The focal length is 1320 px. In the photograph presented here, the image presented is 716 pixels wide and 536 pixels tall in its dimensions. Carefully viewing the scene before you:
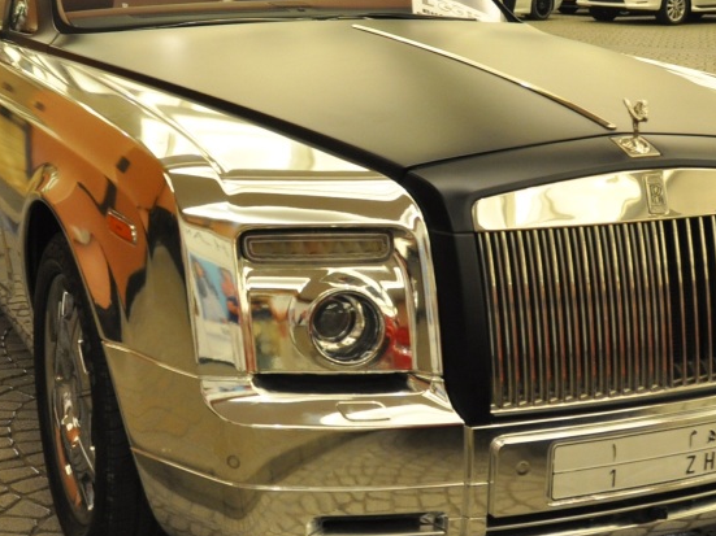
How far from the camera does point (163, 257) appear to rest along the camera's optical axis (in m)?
2.63

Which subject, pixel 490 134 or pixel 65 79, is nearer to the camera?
pixel 490 134

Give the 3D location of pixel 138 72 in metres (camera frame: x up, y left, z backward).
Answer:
(0.51, 0.57, -3.41)

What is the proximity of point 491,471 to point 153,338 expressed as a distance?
2.35 ft

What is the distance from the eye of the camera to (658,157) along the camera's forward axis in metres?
2.79

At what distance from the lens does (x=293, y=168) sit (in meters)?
2.70

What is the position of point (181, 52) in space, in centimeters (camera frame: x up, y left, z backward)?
(59, 49, -360)

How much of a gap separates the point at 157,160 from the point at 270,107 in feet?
1.29

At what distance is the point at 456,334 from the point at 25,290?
1.50 m

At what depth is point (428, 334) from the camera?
8.53 ft

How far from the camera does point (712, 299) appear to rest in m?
2.82

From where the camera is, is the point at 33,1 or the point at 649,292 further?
the point at 33,1

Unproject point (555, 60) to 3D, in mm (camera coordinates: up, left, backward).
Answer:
(556, -523, -3581)

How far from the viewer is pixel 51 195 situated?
3209 mm

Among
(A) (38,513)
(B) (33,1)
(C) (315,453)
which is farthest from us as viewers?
(B) (33,1)

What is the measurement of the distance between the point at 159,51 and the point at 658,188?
1513 millimetres

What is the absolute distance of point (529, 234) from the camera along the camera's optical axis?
8.70 ft

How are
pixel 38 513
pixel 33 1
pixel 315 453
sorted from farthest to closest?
1. pixel 33 1
2. pixel 38 513
3. pixel 315 453

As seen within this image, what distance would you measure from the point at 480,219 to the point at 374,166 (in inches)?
9.7

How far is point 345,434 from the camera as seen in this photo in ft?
8.31

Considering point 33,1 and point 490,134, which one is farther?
point 33,1

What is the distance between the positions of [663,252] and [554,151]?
0.30m

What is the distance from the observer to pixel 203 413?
102 inches
